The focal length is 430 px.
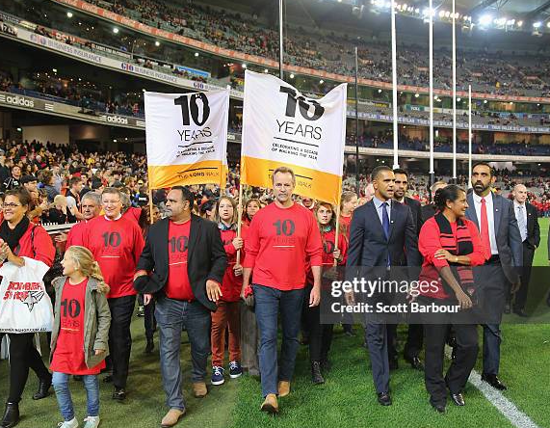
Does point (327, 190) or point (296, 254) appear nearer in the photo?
point (296, 254)

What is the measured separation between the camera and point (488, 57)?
5634 cm

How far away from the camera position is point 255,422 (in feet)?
11.3

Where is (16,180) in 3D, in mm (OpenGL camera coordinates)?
(-6269, 806, -10321)

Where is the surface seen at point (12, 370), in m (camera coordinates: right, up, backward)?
(-2.19, -1.30, -3.52)

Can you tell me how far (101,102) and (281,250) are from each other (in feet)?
92.4

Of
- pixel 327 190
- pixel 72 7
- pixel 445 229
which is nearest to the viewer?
pixel 445 229

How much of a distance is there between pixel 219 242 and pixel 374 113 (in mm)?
43453

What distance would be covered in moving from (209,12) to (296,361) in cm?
4157

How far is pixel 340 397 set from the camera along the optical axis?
3.88 m

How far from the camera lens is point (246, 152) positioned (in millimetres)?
4303

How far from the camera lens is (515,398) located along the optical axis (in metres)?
3.76

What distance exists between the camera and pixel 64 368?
3.26 m

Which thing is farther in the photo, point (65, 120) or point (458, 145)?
point (458, 145)

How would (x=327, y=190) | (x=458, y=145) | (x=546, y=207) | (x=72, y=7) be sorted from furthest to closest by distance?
(x=458, y=145)
(x=546, y=207)
(x=72, y=7)
(x=327, y=190)

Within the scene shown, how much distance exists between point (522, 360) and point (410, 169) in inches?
1792

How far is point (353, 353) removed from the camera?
16.6 ft

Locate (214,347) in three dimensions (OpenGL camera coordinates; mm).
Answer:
(-634, -1393, -4457)

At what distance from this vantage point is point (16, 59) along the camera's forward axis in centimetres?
2651

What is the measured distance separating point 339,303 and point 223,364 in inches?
60.0

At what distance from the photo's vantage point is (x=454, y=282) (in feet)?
11.7

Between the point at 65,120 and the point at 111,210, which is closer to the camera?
the point at 111,210

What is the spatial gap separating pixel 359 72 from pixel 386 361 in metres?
46.1
